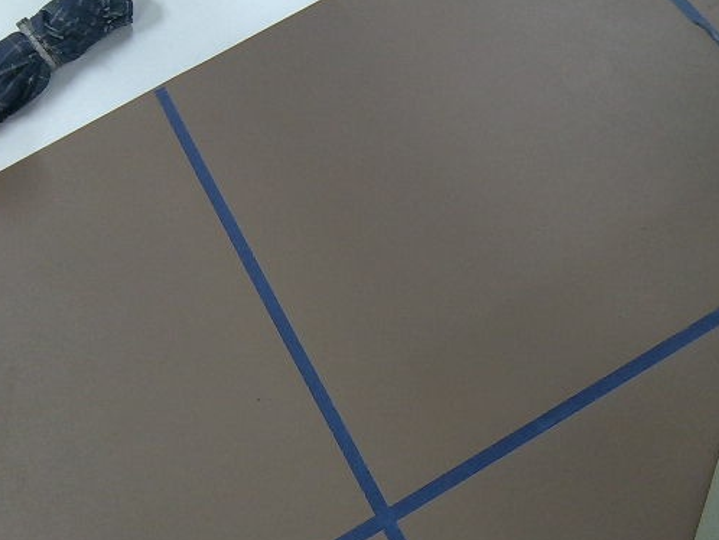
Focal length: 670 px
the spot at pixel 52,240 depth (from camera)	54.6 centimetres
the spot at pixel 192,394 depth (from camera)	47.9 centimetres
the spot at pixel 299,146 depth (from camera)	54.2 centimetres
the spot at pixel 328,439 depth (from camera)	45.2 centimetres
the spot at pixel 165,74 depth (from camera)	71.6 centimetres
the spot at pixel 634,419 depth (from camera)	42.4 centimetres
